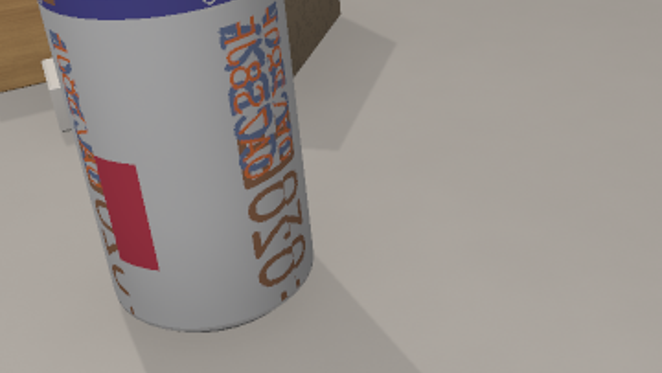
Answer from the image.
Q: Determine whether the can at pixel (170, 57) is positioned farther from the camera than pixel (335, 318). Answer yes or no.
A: No
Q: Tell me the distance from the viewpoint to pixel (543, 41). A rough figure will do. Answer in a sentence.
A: The distance between the lens and pixel (543, 41) is 0.35 meters.
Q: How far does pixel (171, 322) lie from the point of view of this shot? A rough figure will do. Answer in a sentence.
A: In camera coordinates, pixel (171, 322) has a depth of 0.21 meters.
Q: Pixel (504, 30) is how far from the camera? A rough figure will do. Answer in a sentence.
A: The depth of pixel (504, 30) is 0.37 meters.
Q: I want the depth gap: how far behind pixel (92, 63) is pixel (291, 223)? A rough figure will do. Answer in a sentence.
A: The difference in camera distance, pixel (291, 223) minus pixel (92, 63), is 0.03 meters.
